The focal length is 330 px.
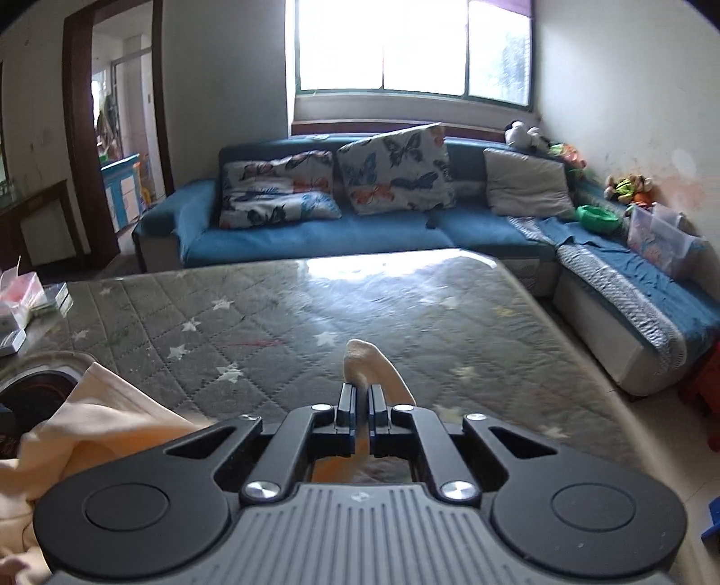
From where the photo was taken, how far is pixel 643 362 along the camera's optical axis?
0.911 meters

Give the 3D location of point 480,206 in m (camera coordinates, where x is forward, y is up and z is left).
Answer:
(1.802, 0.625, -0.704)

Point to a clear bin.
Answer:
(657, 239)

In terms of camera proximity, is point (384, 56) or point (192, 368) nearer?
point (192, 368)

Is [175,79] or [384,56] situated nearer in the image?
[175,79]

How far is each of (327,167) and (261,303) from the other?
1.518m

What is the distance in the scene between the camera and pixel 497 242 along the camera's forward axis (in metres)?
1.387

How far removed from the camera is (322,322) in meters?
0.349

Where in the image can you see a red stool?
[707, 387]

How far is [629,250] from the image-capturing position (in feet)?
4.322

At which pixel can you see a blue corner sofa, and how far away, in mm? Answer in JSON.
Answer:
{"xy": [383, 234], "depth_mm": 1404}

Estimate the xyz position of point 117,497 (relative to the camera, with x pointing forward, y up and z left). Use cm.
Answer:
(4.6, -3.7, 4.9)

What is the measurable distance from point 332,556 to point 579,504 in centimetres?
4.6

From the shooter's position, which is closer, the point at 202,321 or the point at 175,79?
the point at 202,321

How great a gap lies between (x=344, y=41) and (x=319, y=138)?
45.53 inches

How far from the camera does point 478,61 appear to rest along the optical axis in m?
2.097

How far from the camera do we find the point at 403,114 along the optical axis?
7.360 feet

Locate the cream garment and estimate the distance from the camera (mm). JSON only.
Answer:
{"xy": [369, 360], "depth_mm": 147}

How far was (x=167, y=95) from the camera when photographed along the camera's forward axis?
1.457m

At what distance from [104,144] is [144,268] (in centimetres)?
272.6

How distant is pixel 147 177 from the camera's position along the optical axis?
323.2 centimetres
